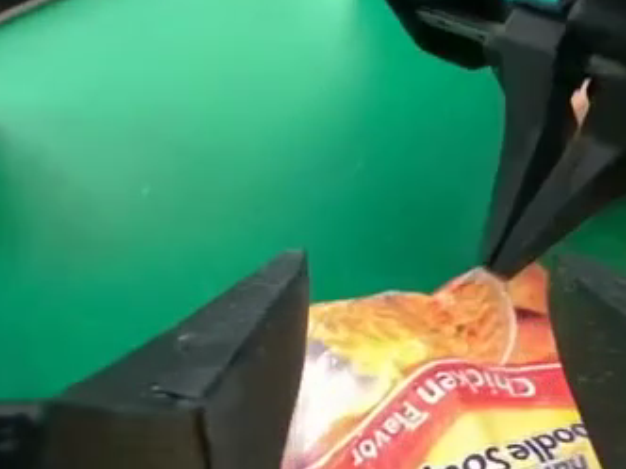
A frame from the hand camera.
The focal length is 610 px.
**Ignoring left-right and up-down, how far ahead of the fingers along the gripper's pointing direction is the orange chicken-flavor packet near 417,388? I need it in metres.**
Approx. 0.07 meters.

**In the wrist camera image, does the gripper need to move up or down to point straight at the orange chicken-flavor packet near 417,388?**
Head down to aim at the orange chicken-flavor packet near 417,388.

